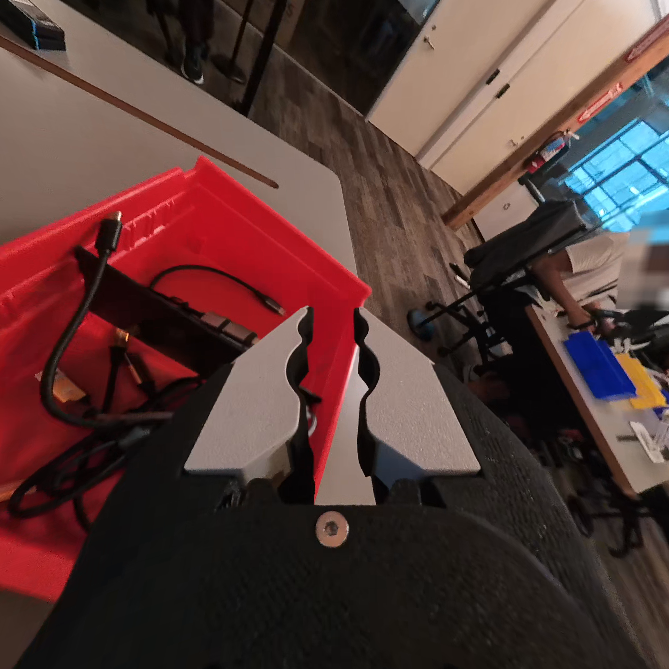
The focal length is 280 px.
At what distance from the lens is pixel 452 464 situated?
6.5cm

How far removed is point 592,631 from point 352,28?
165.06 inches

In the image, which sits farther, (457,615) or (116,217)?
(116,217)

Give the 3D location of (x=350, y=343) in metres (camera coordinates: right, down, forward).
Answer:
(0.015, 0.008, 0.265)

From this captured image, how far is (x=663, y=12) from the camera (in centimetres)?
290.2

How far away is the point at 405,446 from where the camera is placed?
0.07 meters

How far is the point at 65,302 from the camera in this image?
19.7cm

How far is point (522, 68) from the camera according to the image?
3188 millimetres

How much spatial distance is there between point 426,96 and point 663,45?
1981 millimetres

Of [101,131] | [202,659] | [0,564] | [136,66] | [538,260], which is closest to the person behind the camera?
[202,659]

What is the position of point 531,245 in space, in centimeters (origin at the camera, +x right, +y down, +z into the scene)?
(111.6, -50.2, 159.0)

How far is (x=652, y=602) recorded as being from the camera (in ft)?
6.37

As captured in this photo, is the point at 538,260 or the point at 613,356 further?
the point at 538,260

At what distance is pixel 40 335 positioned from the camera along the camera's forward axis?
7.58 inches

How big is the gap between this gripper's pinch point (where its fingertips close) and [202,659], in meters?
0.13

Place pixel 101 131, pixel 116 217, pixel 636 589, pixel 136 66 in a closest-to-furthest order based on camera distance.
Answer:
pixel 116 217 → pixel 101 131 → pixel 136 66 → pixel 636 589

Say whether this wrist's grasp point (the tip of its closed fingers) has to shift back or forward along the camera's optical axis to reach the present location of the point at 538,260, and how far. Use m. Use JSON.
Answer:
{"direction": "forward", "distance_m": 1.338}

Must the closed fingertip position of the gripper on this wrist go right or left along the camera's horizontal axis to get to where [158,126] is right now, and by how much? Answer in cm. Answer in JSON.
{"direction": "left", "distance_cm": 24.7}

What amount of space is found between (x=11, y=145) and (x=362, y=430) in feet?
1.39

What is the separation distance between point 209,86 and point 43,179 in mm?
2230

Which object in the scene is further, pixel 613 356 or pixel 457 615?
pixel 613 356

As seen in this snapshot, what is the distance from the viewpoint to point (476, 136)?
3.79 metres

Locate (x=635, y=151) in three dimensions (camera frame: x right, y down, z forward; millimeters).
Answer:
(4130, -2518, 3853)

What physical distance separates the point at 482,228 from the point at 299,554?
188.53 inches

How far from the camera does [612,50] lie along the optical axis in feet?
10.35

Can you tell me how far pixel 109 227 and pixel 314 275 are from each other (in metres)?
0.18

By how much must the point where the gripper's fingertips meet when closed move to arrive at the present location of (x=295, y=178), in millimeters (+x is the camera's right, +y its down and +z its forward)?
(-74, -285, 384)
